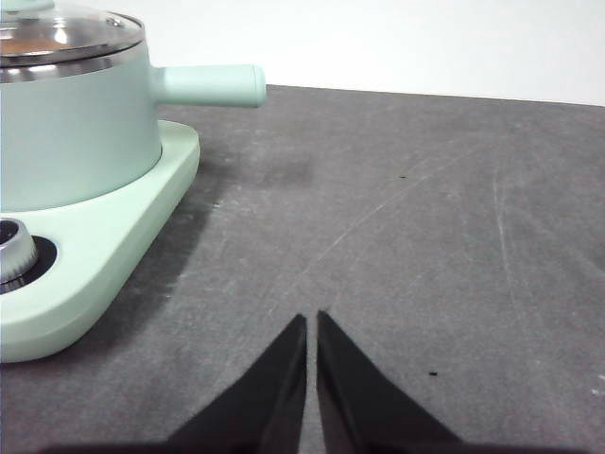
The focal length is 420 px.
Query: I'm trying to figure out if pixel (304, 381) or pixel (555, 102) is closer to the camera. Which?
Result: Pixel (304, 381), it seems.
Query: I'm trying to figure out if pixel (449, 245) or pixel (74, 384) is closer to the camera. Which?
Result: Pixel (74, 384), it seems.
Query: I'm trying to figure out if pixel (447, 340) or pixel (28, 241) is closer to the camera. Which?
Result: Pixel (28, 241), it seems.
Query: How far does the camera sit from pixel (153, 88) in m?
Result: Approximately 0.305 m.
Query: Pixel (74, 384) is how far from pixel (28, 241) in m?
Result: Best guess: 0.080 m.
